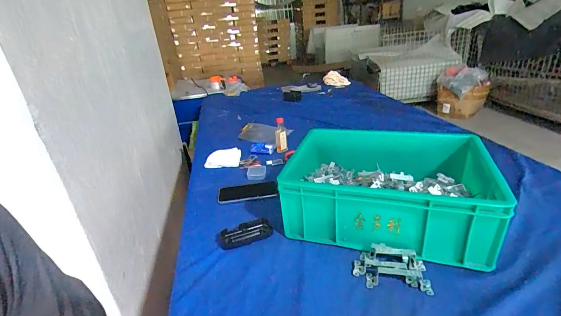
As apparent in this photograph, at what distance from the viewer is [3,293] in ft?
0.69

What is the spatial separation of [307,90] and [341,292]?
1.38 metres

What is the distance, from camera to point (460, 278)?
51.8 cm

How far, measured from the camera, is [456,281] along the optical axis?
513mm

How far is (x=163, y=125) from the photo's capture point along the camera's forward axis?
1.53 meters

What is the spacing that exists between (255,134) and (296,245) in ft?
2.03

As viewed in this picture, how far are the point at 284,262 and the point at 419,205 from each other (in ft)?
0.89

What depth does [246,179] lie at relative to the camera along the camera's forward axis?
0.87m

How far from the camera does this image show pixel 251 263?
1.933ft

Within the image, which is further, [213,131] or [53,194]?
[213,131]

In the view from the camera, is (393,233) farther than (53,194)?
No

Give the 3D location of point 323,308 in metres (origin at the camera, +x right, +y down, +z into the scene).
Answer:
(0.070, 0.246, 0.489)

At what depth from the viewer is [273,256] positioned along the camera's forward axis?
598mm

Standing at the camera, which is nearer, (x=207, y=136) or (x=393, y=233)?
(x=393, y=233)

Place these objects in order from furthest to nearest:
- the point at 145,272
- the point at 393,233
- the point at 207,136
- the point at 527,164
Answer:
the point at 207,136, the point at 145,272, the point at 527,164, the point at 393,233

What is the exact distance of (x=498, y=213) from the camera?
0.47 metres

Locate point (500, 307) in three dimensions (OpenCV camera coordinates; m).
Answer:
(0.338, 0.230, 0.460)

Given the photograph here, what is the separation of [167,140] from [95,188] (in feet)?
2.38

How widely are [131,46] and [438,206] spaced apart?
124.8 cm

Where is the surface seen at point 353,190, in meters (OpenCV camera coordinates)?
(0.132, 0.060, 0.543)

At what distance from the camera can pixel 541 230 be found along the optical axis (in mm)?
587

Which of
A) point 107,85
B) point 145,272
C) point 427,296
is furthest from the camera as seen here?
point 145,272

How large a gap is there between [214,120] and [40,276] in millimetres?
1320
